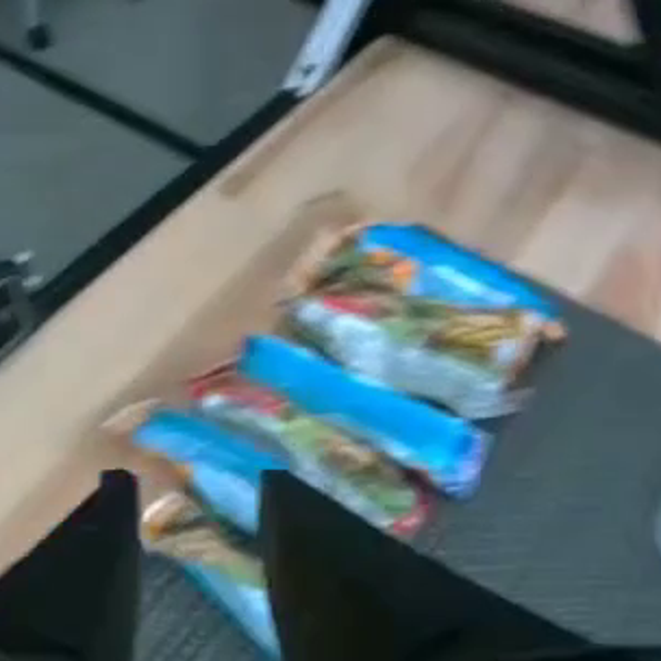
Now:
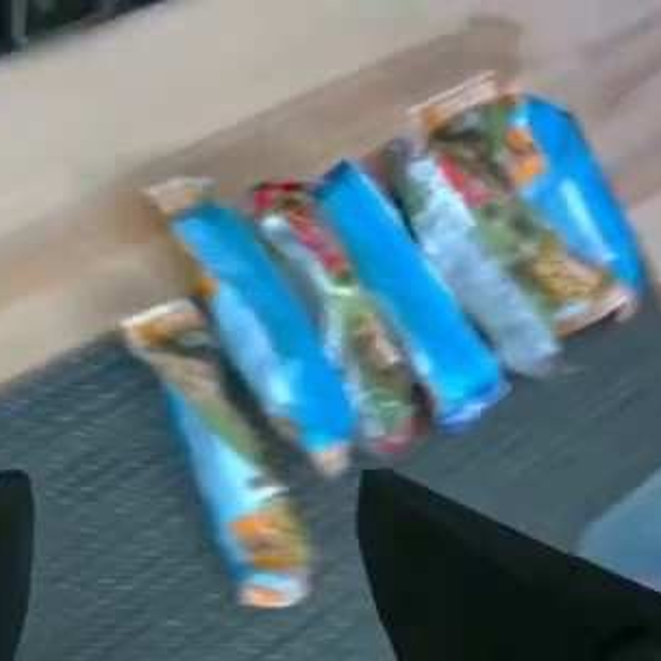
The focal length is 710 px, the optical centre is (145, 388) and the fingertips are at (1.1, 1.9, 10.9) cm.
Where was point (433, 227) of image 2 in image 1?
[348, 347]
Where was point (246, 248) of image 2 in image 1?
[201, 430]
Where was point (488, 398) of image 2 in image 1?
[476, 452]
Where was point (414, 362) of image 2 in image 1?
[388, 451]
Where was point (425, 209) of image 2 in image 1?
[333, 339]
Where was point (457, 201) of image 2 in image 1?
[354, 320]
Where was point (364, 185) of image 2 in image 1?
[271, 344]
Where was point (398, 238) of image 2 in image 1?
[320, 367]
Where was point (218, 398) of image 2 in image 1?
[225, 551]
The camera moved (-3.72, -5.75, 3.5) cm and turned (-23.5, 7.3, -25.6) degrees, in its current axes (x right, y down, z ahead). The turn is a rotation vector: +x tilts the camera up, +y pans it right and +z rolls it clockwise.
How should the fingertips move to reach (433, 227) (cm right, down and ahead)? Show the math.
In image 1: (348, 347)
Lens distortion: small
Corrected for the turn = (348, 347) rotated by (23.5, -7.3, 25.6) degrees = (333, 129)
Parallax in x = 333 − 433 = -100 px
Pixels from centre = 333 − 145 = 188 px
Depth = (focal length × move right − pixels from centre × move ahead) ÷ parallax = (710 × (-3.72) − 188 × 3.5) ÷ (-100) = (-2641.2 − 658) ÷ (-100) = -3299.2 ÷ (-100) = 33.0 cm
Right of the camera = (x − centre x) × depth ÷ focal length = (433 − 145) × 33.0 ÷ 710 = 13.4 cm
Down from the camera = (y − centre y) × depth ÷ focal length = (227 − 388) × 33.0 ÷ 710 = -7.5 cm
Offset = (right, down, depth) − fingertips = (13.4, -7.5, 33.0) − (1.1, 1.9, 10.9) = (12.3, -9.4, 22.1) cm
Between the fingers? no
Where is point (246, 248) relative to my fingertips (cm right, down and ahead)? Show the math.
In image 1: (201, 430)
Lens distortion: small
Corrected for the turn = (201, 430) rotated by (23.5, -7.3, 25.6) degrees = (155, 139)
Parallax in y = 139 − 248 = -109 px
Pixels from centre = 139 − 388 = -249 px
Depth = (focal length × move down − pixels from centre × move ahead) ÷ parallax = (710 × (-5.75) − (-249) × 3.5) ÷ (-109) = (-4082.5 − (-871.5)) ÷ (-109) = -3211 ÷ (-109) = 29.5 cm
Right of the camera = (x − centre x) × depth ÷ focal length = (246 − 145) × 29.5 ÷ 710 = 4.2 cm
Down from the camera = (y − centre y) × depth ÷ focal length = (248 − 388) × 29.5 ÷ 710 = -5.8 cm
Offset = (right, down, depth) − fingertips = (4.2, -5.8, 29.5) − (1.1, 1.9, 10.9) = (3.1, -7.7, 18.6) cm
Between the fingers? no
